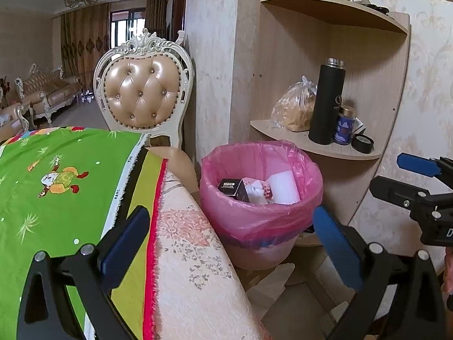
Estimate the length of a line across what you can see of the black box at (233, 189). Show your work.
Real size ≈ 4.8 cm
Endpoints: (218, 189), (246, 190)
Size in pixels = √((246 − 218)² + (190 − 189)²) = 28 px
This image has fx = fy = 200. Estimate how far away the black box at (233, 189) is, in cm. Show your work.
Distance = focal length × real size ÷ size in pixels = 200 × 4.8 ÷ 28 = 34.3 cm
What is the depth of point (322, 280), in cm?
70.0
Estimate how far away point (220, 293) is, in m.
0.178
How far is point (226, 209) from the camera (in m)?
0.295
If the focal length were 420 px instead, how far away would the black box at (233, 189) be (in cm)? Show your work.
Distance = focal length × real size ÷ size in pixels = 420 × 4.8 ÷ 28 = 72.0 cm
